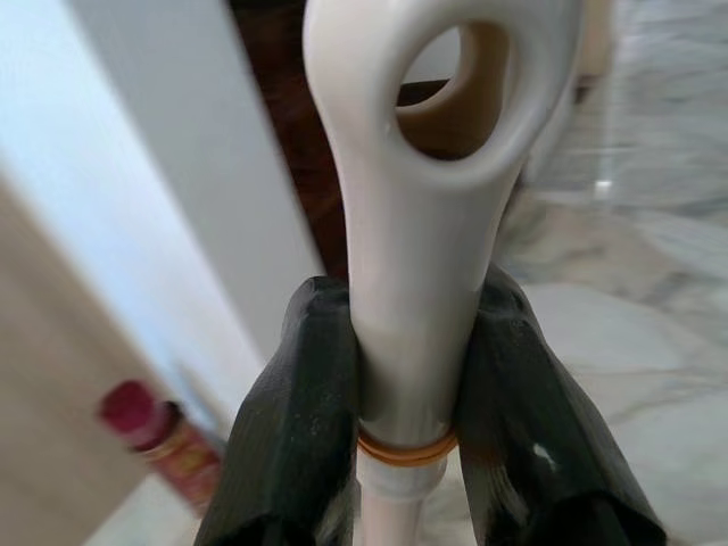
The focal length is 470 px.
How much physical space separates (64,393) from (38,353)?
0.091m

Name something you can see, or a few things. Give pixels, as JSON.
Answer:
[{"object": "white broom handle", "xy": [427, 171]}]

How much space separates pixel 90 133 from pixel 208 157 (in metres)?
0.107

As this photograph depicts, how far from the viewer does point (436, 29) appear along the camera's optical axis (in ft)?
0.246

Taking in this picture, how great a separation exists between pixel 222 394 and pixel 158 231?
390mm

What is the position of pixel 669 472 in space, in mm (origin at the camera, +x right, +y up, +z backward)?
(521, -347, -798)

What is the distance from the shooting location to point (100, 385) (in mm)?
894

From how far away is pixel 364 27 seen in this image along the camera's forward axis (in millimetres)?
74

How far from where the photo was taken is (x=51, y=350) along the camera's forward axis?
2.701 ft

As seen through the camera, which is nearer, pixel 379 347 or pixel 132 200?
pixel 379 347

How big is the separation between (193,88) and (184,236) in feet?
0.466

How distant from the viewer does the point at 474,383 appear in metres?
0.073

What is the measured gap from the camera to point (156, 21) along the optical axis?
1.292ft

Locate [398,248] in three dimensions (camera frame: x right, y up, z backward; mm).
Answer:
(4, 3, -62)

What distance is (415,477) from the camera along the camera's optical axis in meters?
0.097

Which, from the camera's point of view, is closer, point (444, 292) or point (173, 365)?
point (444, 292)

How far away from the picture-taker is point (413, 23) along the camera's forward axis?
74 mm

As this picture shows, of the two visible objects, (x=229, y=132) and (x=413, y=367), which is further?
(x=229, y=132)
